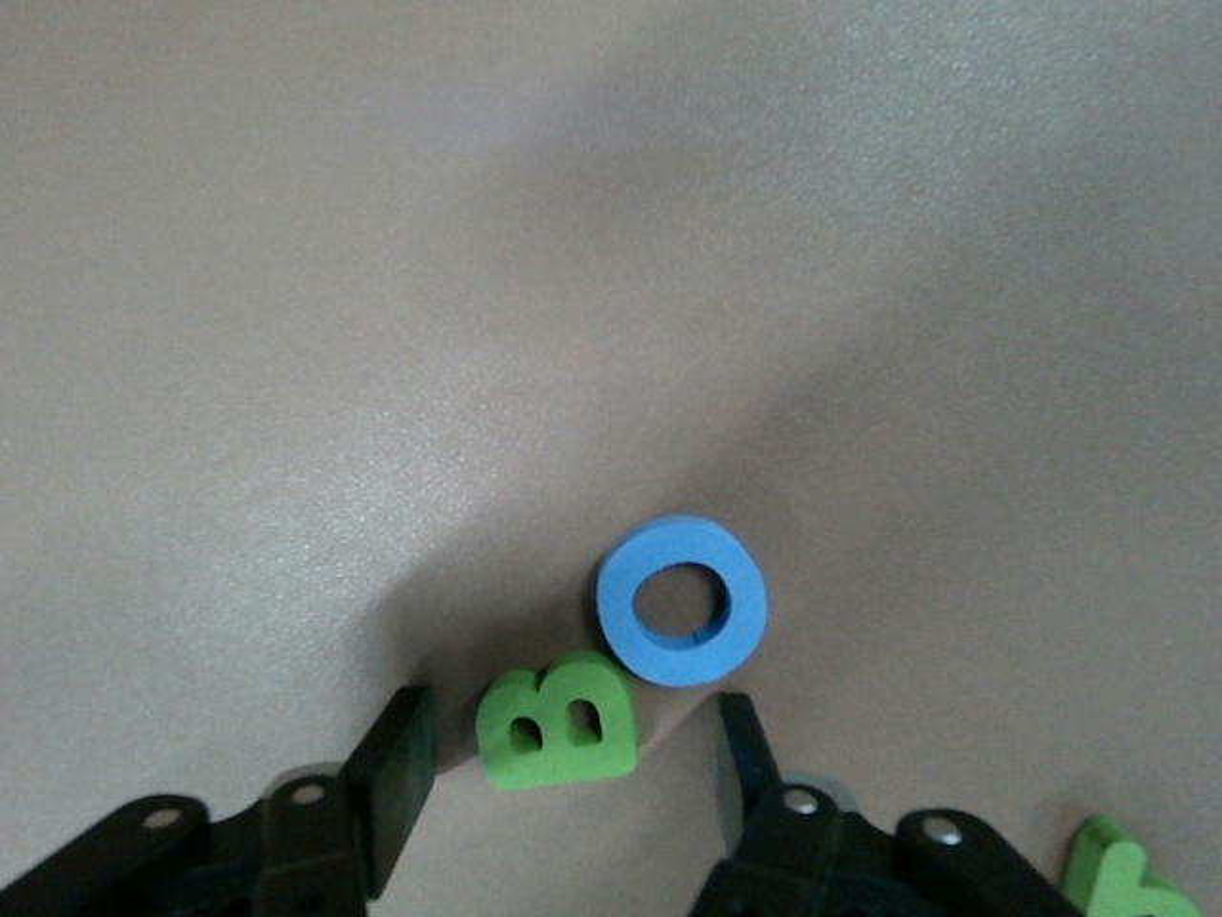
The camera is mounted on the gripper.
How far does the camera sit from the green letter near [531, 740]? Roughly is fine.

approximately 15 centimetres

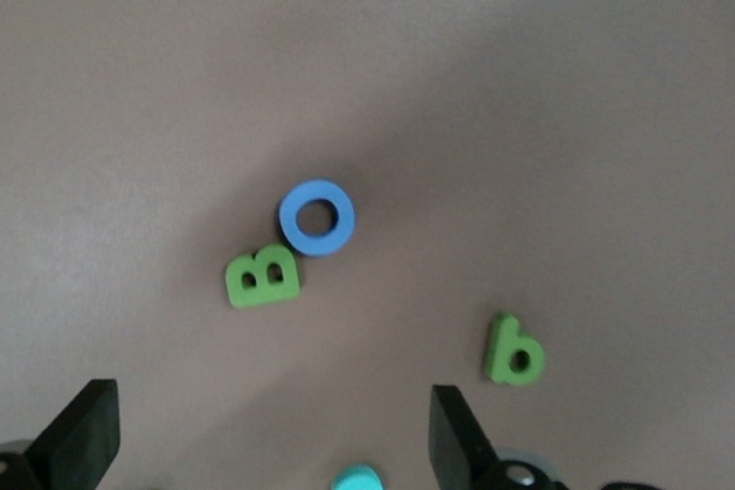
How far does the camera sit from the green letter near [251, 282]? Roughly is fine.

approximately 24 centimetres

